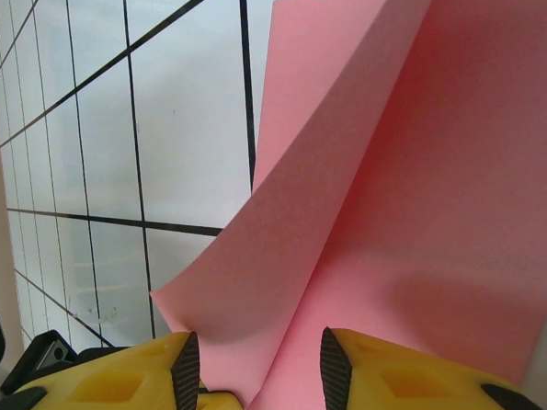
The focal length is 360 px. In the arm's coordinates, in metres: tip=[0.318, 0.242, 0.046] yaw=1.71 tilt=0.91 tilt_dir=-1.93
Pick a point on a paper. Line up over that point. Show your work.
Paper: pixel (431, 266)
Going straight down, the gripper lands at: (341, 316)
Error right in the picture ≈ 0.027 m
Error up in the picture ≈ 0.020 m
Picture right, in the arm's axes = (cos(yaw), sin(yaw)) = (cos(1.71), sin(1.71)) = (-0.139, 0.990)
Picture up, in the arm's axes = (-sin(yaw), cos(yaw)) = (-0.990, -0.139)
Move = error right * picture right + error up * picture up = 0.027 * (-0.139, 0.990) + 0.020 * (-0.990, -0.139) = (-0.024, 0.024) m
New position = tip + move = (0.318, 0.242) + (-0.024, 0.024) = (0.294, 0.266) m
Distance to move = sqrt((-0.024)^2 + 0.024^2) = 0.034 m
Lined up already (within 0.02 m)? 0.034 >= 0.02, so no
